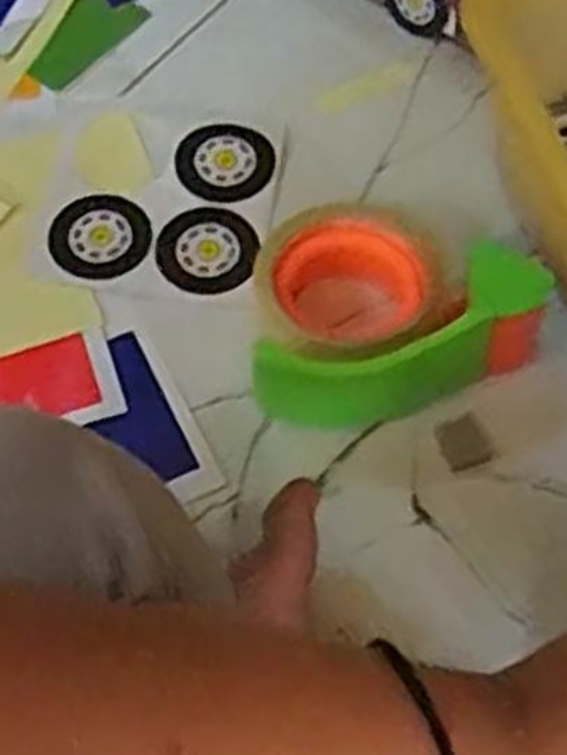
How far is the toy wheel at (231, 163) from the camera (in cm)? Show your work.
Edges: (173, 163), (277, 163)
True span ≈ 6.1 cm
Span in pixels = 277 - 173 = 104 px
Focal length ≈ 1090 px
Distance from the camera = focal length · true span / span in pixels = 1090 · 6.1 / 104 = 63.9 cm
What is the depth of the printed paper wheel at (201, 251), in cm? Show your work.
Edges: (155, 247), (260, 247)
True span ≈ 5.9 cm
Span in pixels = 260 - 155 = 105 px
Distance from the camera = focal length · true span / span in pixels = 1090 · 5.9 / 105 = 61.2 cm
